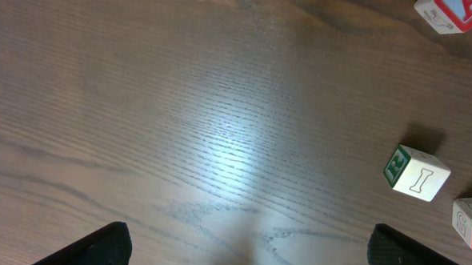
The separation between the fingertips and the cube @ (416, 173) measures 163 mm.
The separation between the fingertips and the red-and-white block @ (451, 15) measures 179 mm.
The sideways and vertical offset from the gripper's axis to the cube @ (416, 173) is 128 mm to the right and 33 mm down.
